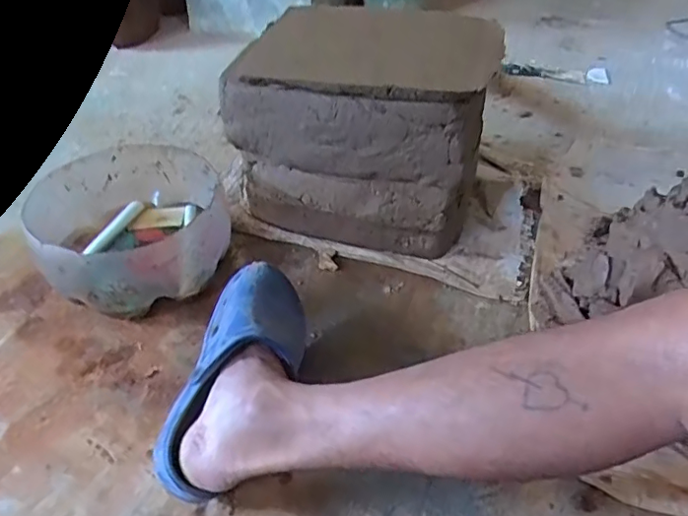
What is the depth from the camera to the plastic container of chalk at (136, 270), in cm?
72.7
